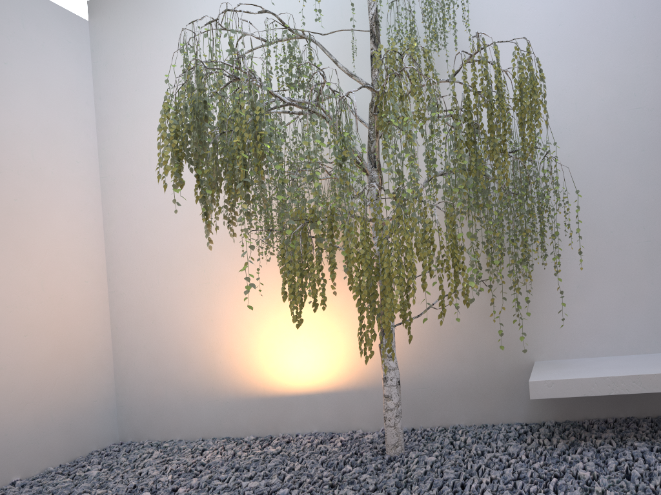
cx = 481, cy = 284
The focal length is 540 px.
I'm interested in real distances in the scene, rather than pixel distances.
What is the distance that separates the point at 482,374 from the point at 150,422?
257cm

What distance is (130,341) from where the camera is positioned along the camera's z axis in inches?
162

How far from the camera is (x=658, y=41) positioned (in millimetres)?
3537

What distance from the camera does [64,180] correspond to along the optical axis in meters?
3.84

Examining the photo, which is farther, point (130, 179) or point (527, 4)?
point (130, 179)

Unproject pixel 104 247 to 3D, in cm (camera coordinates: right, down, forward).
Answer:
(-289, -28, 414)

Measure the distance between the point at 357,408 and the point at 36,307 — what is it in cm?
220

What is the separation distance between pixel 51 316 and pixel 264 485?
2108 millimetres

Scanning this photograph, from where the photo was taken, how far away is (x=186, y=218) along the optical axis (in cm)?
404

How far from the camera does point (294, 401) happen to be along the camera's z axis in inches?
155

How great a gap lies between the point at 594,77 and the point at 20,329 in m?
4.01

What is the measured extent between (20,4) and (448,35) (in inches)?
112

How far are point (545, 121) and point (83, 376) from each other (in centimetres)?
369

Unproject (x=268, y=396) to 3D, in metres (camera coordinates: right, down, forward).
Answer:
(-1.55, 0.82, 3.97)

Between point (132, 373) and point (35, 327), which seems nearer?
point (35, 327)

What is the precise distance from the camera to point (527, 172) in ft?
9.41

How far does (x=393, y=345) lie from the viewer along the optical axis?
3.26 metres

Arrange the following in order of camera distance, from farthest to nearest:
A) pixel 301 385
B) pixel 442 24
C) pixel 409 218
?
pixel 301 385 → pixel 442 24 → pixel 409 218

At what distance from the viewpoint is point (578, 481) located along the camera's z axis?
101 inches

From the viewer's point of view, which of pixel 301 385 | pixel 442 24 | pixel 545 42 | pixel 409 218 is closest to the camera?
pixel 409 218

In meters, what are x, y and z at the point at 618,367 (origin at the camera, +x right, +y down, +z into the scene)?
(0.80, 0.49, 3.18)

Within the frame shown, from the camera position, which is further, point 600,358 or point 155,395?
point 155,395

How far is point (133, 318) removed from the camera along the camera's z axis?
411 cm
